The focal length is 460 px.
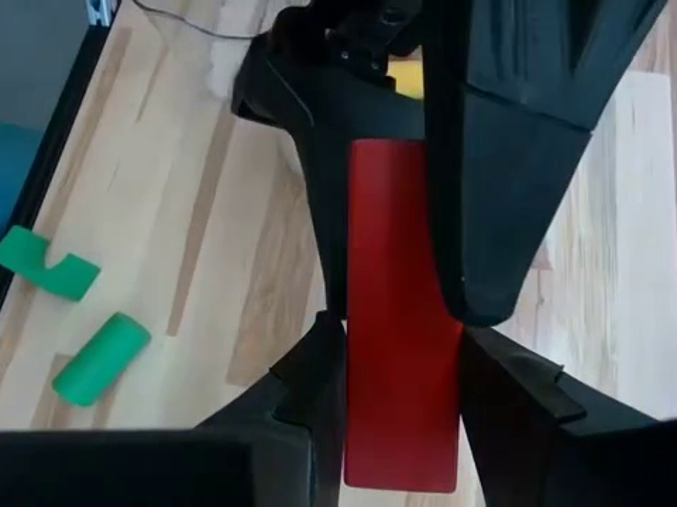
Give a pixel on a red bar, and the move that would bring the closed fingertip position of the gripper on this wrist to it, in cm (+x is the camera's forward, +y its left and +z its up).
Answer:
[397, 310], offset (-1.1, 0.3, 0.7)

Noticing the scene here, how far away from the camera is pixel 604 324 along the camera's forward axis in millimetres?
311

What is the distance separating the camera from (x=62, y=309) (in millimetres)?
351

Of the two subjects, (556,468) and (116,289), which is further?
(116,289)

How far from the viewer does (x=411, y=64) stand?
1.154ft

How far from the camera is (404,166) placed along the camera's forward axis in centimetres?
9.6

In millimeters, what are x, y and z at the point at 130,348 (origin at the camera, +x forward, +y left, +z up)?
(318, 142, -65)

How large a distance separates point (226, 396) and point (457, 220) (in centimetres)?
28.5

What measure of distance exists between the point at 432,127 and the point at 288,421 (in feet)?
0.167

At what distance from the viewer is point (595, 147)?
35.3 centimetres

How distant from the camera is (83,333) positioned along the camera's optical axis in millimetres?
344

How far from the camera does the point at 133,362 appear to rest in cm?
33.4

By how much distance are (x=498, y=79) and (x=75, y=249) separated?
375 millimetres

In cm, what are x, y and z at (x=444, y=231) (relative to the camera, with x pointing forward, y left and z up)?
(7.6, -1.8, 0.4)

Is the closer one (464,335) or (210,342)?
(464,335)

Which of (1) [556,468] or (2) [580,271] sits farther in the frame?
(2) [580,271]

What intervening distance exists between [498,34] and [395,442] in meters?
0.080

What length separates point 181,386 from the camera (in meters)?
0.325
